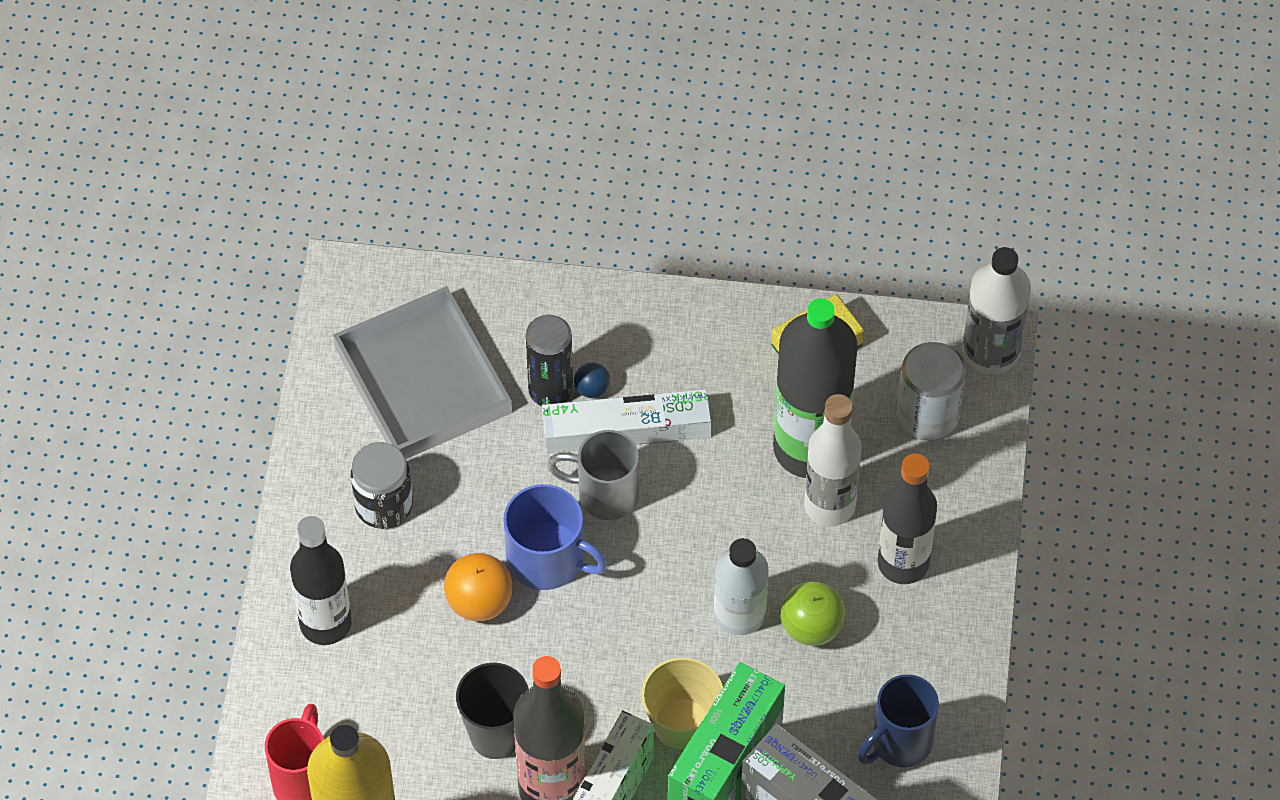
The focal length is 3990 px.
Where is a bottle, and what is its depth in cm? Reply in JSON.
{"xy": [741, 588], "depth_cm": 445.4}
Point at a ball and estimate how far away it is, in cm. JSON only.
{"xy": [592, 380], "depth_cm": 466.9}
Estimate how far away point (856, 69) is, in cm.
601.2
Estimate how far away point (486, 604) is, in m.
4.508
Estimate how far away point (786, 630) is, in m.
4.517
